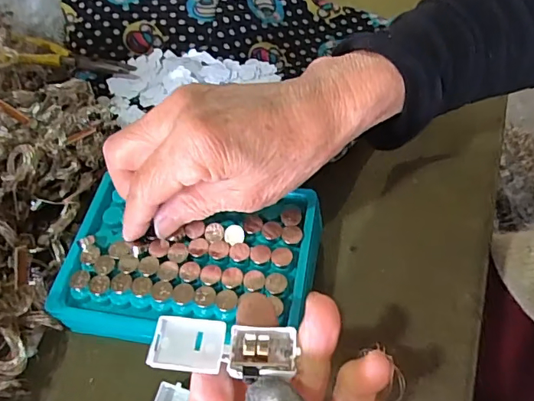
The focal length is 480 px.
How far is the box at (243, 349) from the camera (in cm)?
18.8
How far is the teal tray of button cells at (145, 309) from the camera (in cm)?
27.0
